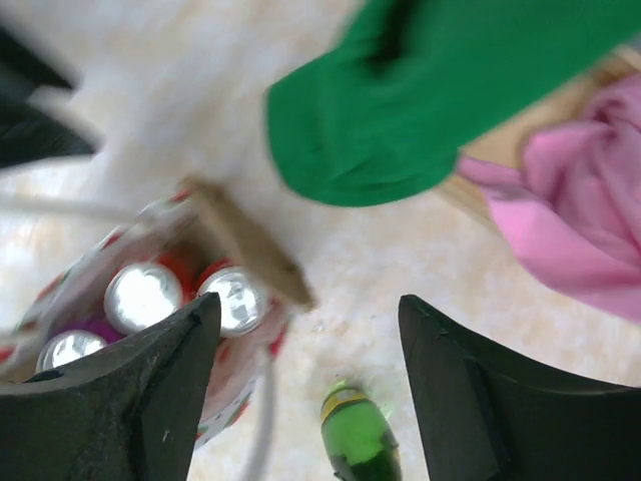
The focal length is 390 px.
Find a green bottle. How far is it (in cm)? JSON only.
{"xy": [362, 446], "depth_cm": 34.8}
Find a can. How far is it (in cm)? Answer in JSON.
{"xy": [67, 346], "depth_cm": 29.4}
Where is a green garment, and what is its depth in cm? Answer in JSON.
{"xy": [366, 132], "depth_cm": 36.8}
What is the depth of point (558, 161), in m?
0.447
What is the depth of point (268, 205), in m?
0.424
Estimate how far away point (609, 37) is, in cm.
25.3
